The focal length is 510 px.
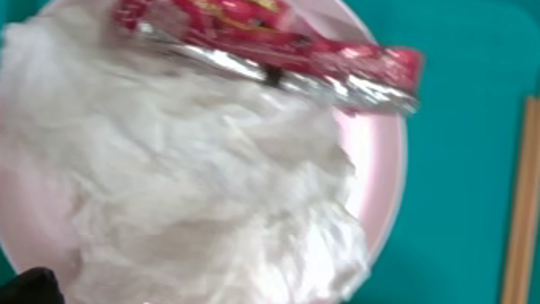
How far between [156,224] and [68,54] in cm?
8.4

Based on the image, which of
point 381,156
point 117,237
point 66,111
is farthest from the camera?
point 381,156

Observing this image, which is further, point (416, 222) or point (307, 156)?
point (416, 222)

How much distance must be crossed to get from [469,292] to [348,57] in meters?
0.164

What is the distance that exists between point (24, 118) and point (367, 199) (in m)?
0.165

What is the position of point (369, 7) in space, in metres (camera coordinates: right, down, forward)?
(0.053, -0.077, 0.263)

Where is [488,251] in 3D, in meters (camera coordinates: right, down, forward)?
(0.128, 0.058, 0.294)

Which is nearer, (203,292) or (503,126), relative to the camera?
(203,292)

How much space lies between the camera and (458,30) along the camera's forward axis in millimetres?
275

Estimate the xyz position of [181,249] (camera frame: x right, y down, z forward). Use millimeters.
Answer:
(-41, 45, 247)

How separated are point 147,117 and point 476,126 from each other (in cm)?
18.3

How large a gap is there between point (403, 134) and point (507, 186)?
0.278 ft

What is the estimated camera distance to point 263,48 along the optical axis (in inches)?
8.30

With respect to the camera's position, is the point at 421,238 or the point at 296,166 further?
the point at 421,238

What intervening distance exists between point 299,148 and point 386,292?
0.113 metres

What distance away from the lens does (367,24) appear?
264mm

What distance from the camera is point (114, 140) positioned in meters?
0.213

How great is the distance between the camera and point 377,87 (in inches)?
8.85

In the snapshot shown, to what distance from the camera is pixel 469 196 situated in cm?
28.7

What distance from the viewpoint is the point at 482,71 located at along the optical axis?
0.281 meters

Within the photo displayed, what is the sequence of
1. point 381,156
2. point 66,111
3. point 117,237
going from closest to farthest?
point 66,111
point 117,237
point 381,156

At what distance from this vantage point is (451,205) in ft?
0.937

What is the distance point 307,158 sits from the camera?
0.727 feet
